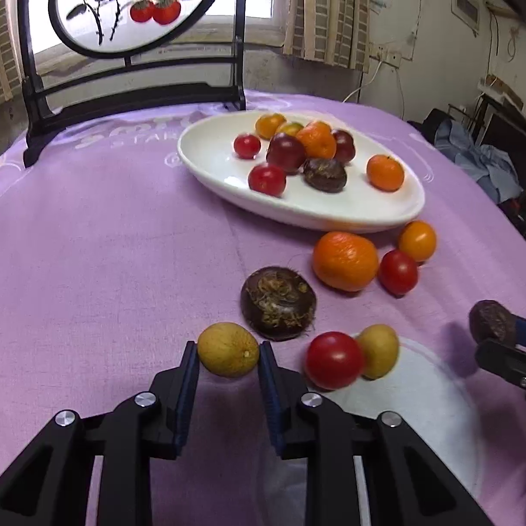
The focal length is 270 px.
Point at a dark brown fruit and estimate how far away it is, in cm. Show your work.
Pixel: (278, 301)
Edge pixels: (253, 273), (302, 332)
Size in pixels = sqrt((302 - 253)^2 + (332 - 273)^2) = 77 px
Actual size: about 4.2 cm
Distance from the camera = focal length * actual size / size in pixels = 270 * 4.2 / 77 = 14.7 cm
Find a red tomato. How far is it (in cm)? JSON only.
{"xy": [335, 361], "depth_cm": 11.1}
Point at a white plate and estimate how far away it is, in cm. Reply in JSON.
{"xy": [361, 207], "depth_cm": 21.7}
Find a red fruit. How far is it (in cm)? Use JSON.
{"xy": [266, 178], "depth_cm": 19.1}
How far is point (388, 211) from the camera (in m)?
0.212
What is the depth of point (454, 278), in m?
0.176
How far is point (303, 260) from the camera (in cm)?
17.9
